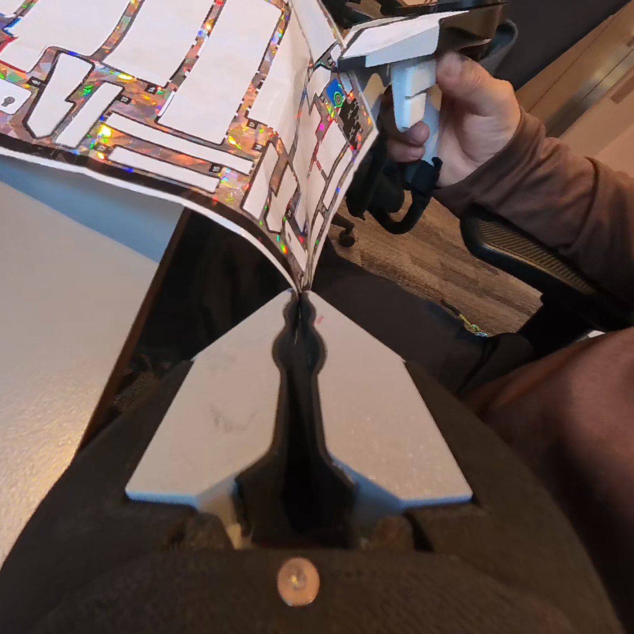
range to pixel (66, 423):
7.6 cm
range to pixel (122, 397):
9.5 cm
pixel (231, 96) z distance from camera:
12.9 cm
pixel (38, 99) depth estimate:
10.6 cm
